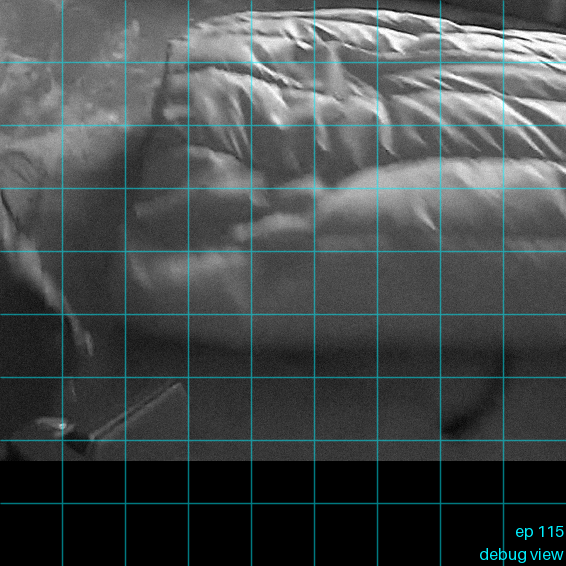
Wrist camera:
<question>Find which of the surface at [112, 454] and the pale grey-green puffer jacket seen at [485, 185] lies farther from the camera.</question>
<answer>the pale grey-green puffer jacket seen at [485, 185]</answer>
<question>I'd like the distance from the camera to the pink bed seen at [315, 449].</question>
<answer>206 millimeters</answer>
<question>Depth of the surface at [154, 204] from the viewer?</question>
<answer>233 millimeters</answer>
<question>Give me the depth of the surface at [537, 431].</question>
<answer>204 millimeters</answer>
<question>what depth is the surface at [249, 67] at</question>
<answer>275 millimeters</answer>
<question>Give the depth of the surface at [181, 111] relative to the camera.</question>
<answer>250 millimeters</answer>
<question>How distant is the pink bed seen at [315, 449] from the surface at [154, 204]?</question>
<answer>105 millimeters</answer>
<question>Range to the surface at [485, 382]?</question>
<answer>221 millimeters</answer>
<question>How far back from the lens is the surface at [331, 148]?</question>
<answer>245 millimeters</answer>
